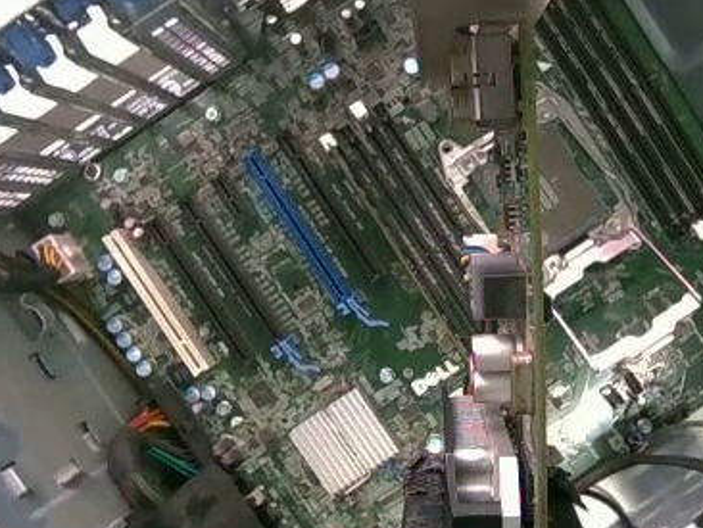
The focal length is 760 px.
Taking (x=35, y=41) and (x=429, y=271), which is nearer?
(x=35, y=41)

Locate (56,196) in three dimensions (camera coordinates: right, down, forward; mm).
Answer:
(-153, -35, 420)

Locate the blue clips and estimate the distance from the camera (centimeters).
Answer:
(31, 48), 29.5 centimeters

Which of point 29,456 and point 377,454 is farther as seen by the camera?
point 377,454

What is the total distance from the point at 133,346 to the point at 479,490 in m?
0.31

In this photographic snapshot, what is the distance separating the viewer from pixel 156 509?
33.1 centimetres

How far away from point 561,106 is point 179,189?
20.5 cm

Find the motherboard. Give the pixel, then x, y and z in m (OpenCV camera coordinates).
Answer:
(319, 313), at (-0.016, 0.026, 0.404)

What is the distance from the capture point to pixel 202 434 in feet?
1.34

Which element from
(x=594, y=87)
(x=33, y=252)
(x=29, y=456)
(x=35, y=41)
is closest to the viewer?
(x=35, y=41)

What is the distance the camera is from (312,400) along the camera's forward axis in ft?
1.33

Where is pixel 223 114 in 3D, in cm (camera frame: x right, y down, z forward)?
(-6.5, -7.8, 40.8)

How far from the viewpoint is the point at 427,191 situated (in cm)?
39.4

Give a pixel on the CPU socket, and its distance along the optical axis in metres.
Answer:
(598, 227), 0.382 metres

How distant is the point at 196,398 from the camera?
0.41 meters

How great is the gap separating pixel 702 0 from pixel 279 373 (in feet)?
0.89

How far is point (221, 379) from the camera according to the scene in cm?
41.1

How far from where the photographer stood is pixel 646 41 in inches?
14.84

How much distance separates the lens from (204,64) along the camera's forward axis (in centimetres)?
37.8

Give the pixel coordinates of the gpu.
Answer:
(534, 373)

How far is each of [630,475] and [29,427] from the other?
0.29m
